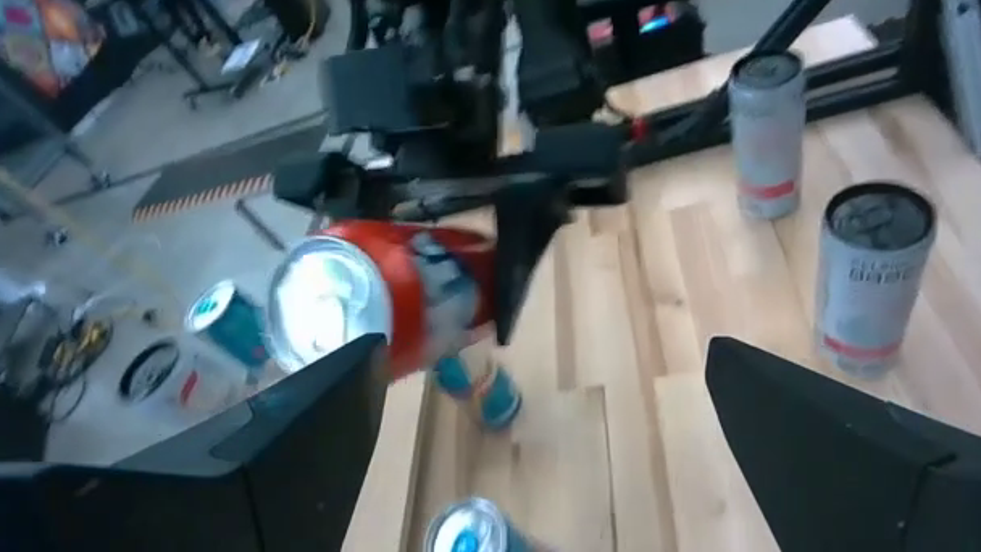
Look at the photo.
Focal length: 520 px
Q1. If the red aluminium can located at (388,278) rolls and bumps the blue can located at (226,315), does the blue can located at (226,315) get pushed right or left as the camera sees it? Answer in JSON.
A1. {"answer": "left"}

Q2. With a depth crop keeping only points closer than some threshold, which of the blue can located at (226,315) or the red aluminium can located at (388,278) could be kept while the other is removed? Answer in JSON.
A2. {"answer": "the red aluminium can"}

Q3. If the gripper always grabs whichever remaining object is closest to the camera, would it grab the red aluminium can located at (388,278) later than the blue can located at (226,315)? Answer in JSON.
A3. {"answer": "no"}

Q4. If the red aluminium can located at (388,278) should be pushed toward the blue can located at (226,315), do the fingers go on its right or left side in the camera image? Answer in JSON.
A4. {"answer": "right"}

